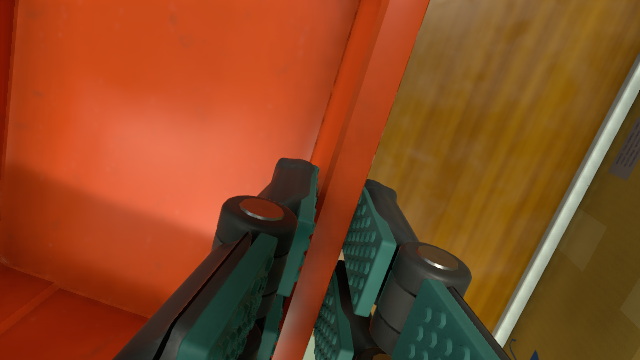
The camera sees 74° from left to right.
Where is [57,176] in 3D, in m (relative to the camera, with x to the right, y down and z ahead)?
(-0.172, -0.002, 0.278)

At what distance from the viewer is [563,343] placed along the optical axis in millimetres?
395

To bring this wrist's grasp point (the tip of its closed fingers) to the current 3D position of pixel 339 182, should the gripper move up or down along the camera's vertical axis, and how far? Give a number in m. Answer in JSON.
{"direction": "up", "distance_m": 0.025}

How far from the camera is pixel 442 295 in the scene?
77 millimetres

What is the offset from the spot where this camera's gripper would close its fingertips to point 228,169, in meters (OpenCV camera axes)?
(-0.055, -0.032, 0.138)

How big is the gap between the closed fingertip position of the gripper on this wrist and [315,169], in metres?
0.029

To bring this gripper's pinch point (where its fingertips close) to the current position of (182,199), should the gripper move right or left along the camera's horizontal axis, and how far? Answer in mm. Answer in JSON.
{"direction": "left", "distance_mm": 87}

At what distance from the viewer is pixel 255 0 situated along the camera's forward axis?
0.236 m

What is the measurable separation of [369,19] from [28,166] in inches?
10.24

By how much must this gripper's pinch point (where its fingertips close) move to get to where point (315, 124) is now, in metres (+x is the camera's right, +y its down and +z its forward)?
(-0.001, -0.058, 0.124)

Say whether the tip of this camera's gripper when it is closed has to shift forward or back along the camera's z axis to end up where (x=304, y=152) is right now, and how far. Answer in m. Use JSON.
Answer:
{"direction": "forward", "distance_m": 0.129}

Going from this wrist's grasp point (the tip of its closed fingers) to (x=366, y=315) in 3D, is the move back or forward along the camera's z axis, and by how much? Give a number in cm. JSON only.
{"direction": "back", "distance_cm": 2.8}

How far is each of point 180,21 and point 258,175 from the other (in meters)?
0.099

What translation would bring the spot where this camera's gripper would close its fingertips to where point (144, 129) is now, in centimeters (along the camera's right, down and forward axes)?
(-10.7, -5.7, 13.6)

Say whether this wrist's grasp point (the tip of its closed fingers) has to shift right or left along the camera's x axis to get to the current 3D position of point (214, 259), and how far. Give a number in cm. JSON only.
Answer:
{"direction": "left", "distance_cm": 1.7}

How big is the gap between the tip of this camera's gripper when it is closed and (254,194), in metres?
0.147

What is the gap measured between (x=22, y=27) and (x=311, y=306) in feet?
0.831

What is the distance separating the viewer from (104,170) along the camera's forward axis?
27.4cm

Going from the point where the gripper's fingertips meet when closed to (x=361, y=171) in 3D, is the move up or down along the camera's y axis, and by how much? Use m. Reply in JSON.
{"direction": "up", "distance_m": 0.028}

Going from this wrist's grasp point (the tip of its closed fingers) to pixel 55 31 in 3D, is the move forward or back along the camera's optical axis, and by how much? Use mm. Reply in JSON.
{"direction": "forward", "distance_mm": 126}
